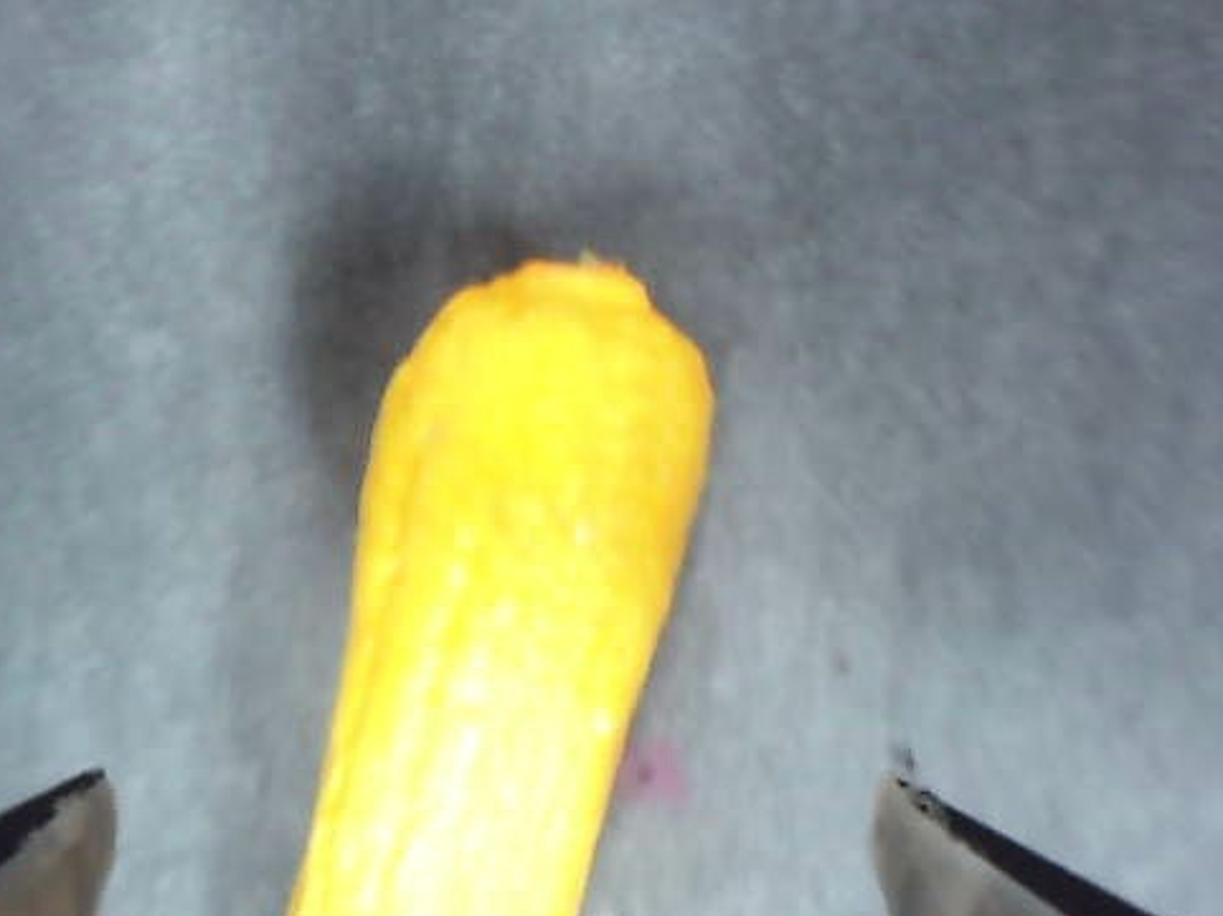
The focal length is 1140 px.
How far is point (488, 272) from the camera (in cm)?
16.4
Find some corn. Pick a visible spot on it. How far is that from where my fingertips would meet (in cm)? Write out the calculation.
Where the fingertips would meet: at (524, 856), depth ≈ 12.3 cm
Corn: at (521, 612), depth ≈ 13.4 cm
Ahead = object depth − fingertip depth = 13.4 − 12.3 = 1.1 cm
Right of the fingertips ≈ 0.0 cm
Down from the fingertips ≈ -2.6 cm
Straight-line distance = √(ahead² + right² + down²) = √(1.1² + 0.0² + (-2.6)²) = 2.8 cm
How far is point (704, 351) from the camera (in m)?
0.161
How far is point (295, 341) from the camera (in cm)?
17.1
